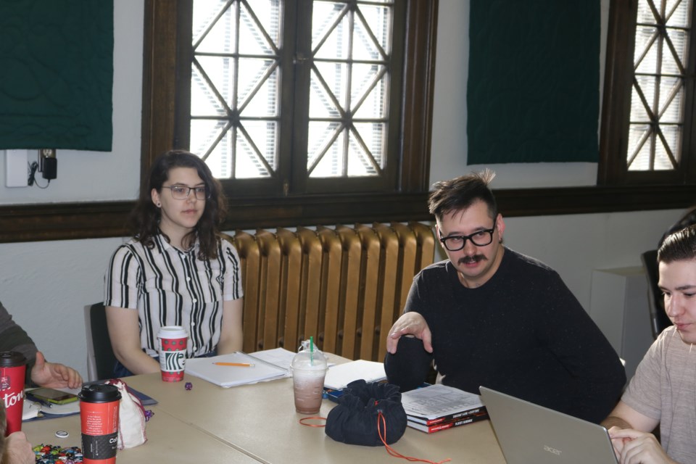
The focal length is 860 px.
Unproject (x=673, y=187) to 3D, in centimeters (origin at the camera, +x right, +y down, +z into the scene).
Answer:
(200, -27, 530)

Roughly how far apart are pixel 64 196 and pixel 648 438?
94.3 inches

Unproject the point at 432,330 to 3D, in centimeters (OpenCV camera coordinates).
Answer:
(26, 30, 263)

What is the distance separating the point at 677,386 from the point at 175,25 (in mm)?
2420

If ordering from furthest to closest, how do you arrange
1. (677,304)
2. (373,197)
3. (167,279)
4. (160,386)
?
(373,197) > (167,279) > (160,386) > (677,304)

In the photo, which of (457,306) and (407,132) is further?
(407,132)

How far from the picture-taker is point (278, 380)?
94.7 inches

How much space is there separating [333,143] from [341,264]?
0.61 m

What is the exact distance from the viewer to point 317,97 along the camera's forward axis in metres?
4.05

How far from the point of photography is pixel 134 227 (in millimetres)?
3047

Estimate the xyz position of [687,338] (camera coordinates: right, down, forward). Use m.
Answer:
(0.75, 0.24, 1.90)

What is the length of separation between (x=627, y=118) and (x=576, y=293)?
3.53ft

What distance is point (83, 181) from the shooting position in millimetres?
3389

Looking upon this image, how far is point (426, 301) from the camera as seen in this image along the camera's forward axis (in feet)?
8.75

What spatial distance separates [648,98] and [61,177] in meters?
3.51

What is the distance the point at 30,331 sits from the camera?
10.9ft

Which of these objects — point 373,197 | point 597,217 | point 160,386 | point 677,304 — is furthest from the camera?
point 597,217

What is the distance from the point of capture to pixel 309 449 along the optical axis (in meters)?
1.90

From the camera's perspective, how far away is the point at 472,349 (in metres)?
2.56

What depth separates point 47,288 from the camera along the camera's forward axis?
11.0 feet

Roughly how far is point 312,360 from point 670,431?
0.87m

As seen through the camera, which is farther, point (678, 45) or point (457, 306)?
point (678, 45)

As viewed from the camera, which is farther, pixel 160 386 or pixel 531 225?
pixel 531 225
